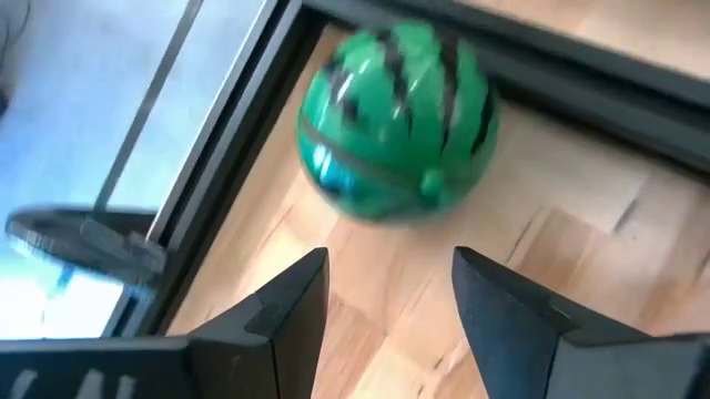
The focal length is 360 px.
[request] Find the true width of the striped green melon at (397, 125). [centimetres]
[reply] Measured across, the striped green melon at (397, 125) comes to 6.1 cm.
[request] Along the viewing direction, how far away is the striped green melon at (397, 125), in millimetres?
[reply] The distance from the camera to the striped green melon at (397, 125) is 96 mm.
